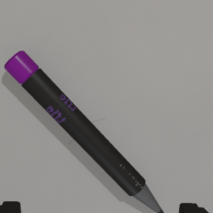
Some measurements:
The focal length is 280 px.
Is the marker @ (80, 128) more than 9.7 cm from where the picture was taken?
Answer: yes
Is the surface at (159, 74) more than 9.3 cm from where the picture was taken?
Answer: yes
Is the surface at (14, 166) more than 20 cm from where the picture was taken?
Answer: no
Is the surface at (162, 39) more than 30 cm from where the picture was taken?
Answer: no
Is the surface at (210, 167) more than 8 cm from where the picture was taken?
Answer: yes
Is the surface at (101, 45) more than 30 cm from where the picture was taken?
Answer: no
